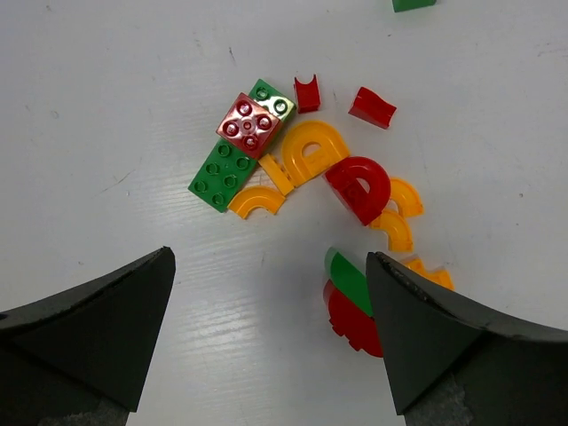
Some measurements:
the surface at (437,293) camera distance (centimeters) = 9.7
the surface at (374,47) camera distance (centimeters) = 26.4
the surface at (366,313) camera distance (centimeters) = 23.5
the surface at (501,380) camera distance (centimeters) = 6.1
the surface at (295,51) camera distance (centimeters) = 26.4
